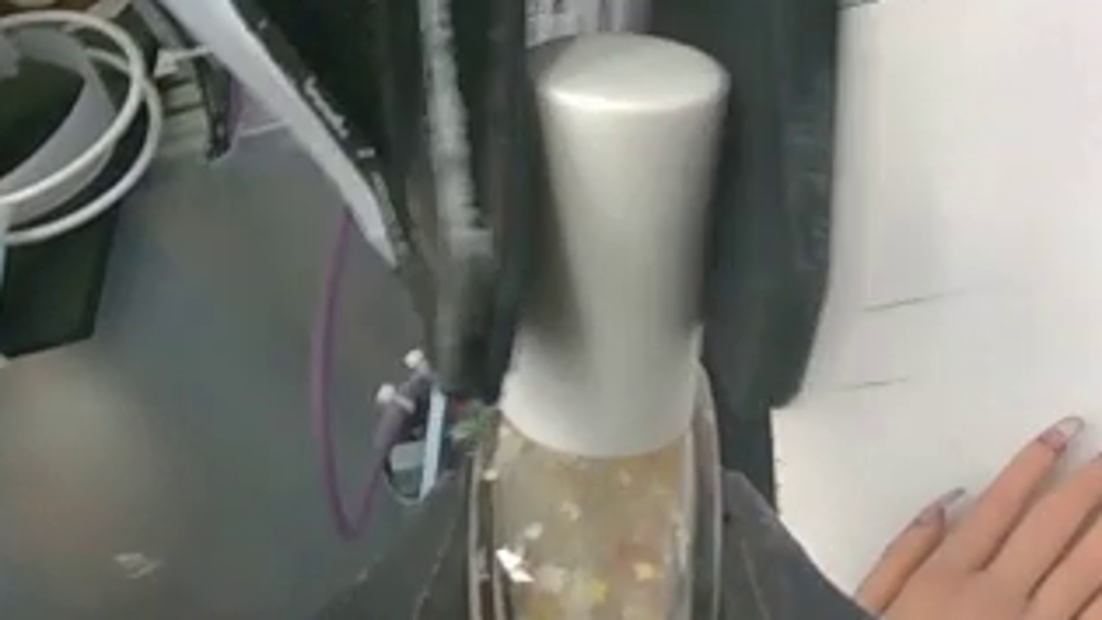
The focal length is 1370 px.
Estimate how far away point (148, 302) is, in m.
0.774
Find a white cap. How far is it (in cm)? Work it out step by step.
Location: (599, 380)
Edges: (595, 457), (633, 35)
Size in the image = sqrt((633 - 595)**2 + (457 - 35)**2) = 424 px
True size ~ 3.4 cm
Depth = focal length * true size / size in the image = 1370 * 3.4 / 424 = 11.0 cm
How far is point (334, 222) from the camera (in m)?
0.765
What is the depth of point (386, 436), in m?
0.648
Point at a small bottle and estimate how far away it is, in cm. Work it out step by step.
Location: (599, 464)
Edges: (488, 432), (712, 436)
Size in the image = sqrt((712 - 488)**2 + (436 - 432)**2) = 224 px
True size ~ 2.0 cm
Depth = focal length * true size / size in the image = 1370 * 2.0 / 224 = 12.2 cm
